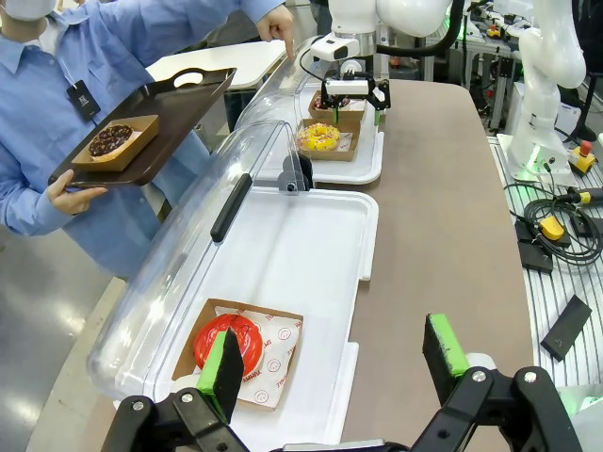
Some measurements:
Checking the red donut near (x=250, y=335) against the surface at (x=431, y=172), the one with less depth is the red donut near (x=250, y=335).
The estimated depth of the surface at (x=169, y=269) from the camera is 34 centimeters.
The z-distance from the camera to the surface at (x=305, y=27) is 321 centimeters.
